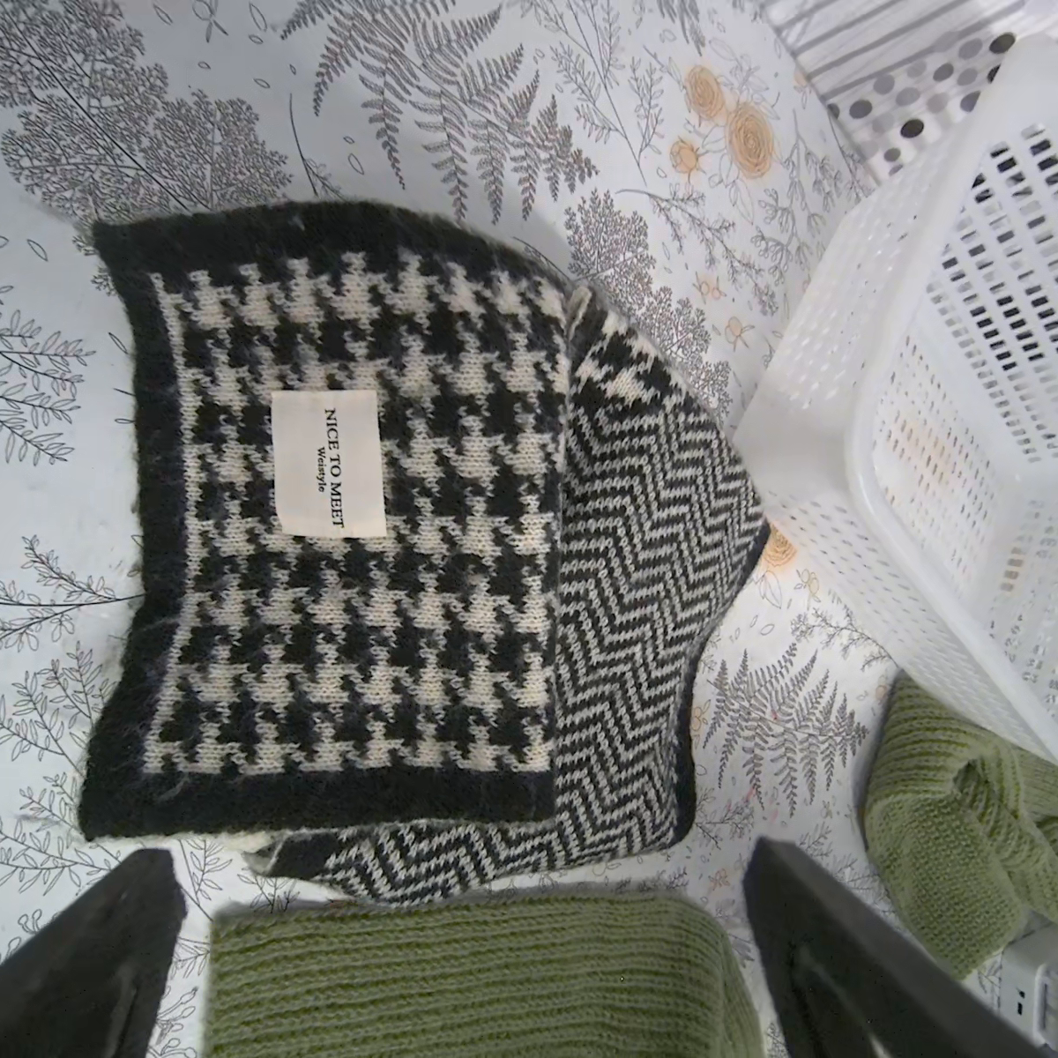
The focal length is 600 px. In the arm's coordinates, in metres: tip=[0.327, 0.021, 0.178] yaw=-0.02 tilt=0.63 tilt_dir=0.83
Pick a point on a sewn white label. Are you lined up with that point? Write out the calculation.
Sewn white label: pixel (331, 461)
Spot straight below the gripper: (301, 687)
Gap right in the picture: about 0.012 m
Gap up in the picture: about 0.073 m
Picture right, in the arm's axes = (cos(yaw), sin(yaw)) = (cos(-0.02), sin(-0.02)) = (1.000, -0.020)
Picture up, in the arm's axes = (-sin(yaw), cos(yaw)) = (0.020, 1.000)
Move = gap right * picture right + gap up * picture up = 0.012 * (1.000, -0.020) + 0.073 * (0.020, 1.000) = (0.013, 0.073) m
Target = tip + move = (0.327, 0.021) + (0.013, 0.073) = (0.340, 0.094) m
Length of the move = sqrt(0.013^2 + 0.073^2) = 0.074 m
Lined up (within 0.02 m)? 0.074 >= 0.02, so no
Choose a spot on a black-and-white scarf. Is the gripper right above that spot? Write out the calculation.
Black-and-white scarf: pixel (376, 642)
Spot straight below the gripper: (301, 687)
Gap right in the picture: about 0.026 m
Gap up in the picture: about 0.013 m
Picture right, in the arm's axes = (cos(yaw), sin(yaw)) = (cos(-0.02), sin(-0.02)) = (1.000, -0.020)
Picture up, in the arm's axes = (-sin(yaw), cos(yaw)) = (0.020, 1.000)
Move = gap right * picture right + gap up * picture up = 0.026 * (1.000, -0.020) + 0.013 * (0.020, 1.000) = (0.026, 0.012) m
Target = tip + move = (0.327, 0.021) + (0.026, 0.012) = (0.353, 0.033) m
Length of the move = sqrt(0.026^2 + 0.012^2) = 0.029 m
Lined up (within 0.02 m)? 0.029 >= 0.02, so no
